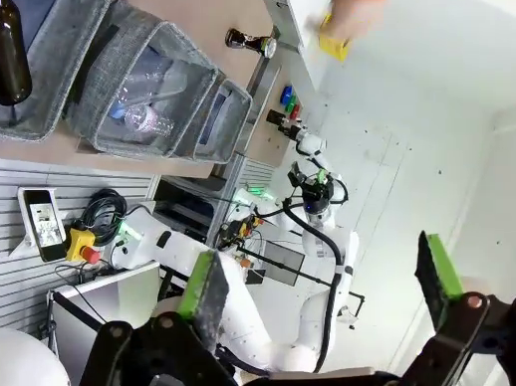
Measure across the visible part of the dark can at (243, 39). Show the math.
Actual span ≈ 14.3 cm
Edges: (226, 35), (276, 49)
Apparent span = √((276 − 226)² + (49 − 35)²) = 52 px
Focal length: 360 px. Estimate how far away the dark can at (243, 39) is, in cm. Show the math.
Depth = focal length × actual span ÷ apparent span = 360 × 14.3 ÷ 52 = 99.0 cm
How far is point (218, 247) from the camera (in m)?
2.129
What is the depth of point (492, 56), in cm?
244.7
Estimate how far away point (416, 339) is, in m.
3.267
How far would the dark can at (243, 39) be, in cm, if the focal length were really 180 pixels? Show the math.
Depth = focal length × actual span ÷ apparent span = 180 × 14.3 ÷ 52 = 49.5 cm
